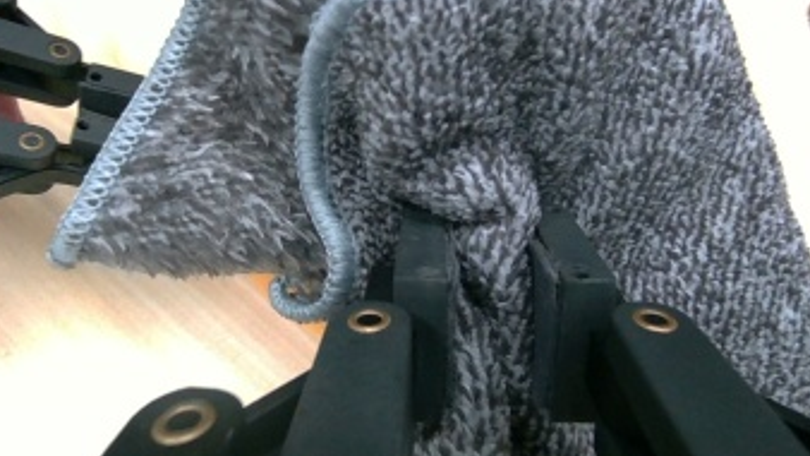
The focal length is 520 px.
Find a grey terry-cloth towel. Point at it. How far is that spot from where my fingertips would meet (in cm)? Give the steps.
Where the fingertips would meet: pixel (476, 234), depth ≈ 11.2 cm
Grey terry-cloth towel: pixel (468, 66), depth ≈ 8.5 cm
Forward = object depth − fingertip depth = 8.5 − 11.2 = -2.7 cm
Right of the fingertips ≈ -0.3 cm
Down from the fingertips ≈ -2.9 cm
Straight-line distance = √(forward² + right² + down²) = √((-2.7)² + (-0.3)² + (-2.9)²) = 4.0 cm
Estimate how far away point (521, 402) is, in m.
0.09
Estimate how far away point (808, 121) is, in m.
0.24
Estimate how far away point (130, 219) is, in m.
0.10
